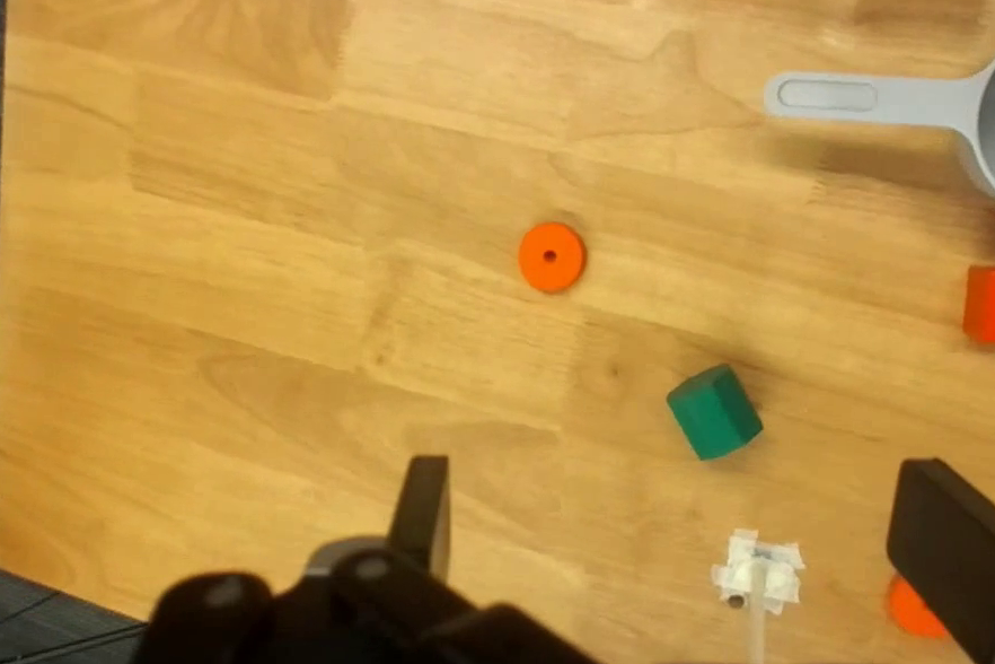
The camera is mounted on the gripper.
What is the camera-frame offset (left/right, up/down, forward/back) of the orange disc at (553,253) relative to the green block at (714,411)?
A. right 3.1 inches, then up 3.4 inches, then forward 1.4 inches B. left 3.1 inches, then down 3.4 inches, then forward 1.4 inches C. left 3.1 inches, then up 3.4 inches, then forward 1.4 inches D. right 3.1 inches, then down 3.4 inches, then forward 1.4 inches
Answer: C
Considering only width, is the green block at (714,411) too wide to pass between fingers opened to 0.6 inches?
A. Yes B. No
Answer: A
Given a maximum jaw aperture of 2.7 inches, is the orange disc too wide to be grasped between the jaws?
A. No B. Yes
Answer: A
